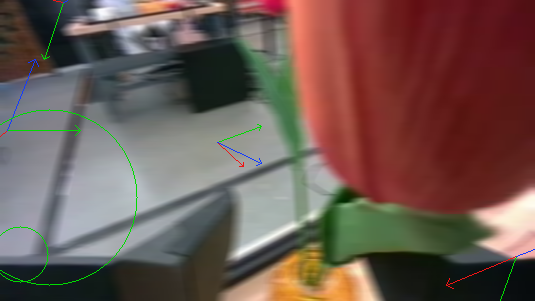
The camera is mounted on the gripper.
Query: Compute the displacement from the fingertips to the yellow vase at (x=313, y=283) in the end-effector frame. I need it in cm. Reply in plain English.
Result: In the end effector's own frame, reaching the yellow vase at (x=313, y=283) takes a move of 2.4 cm to the right, 11.3 cm down and 6.8 cm forward.
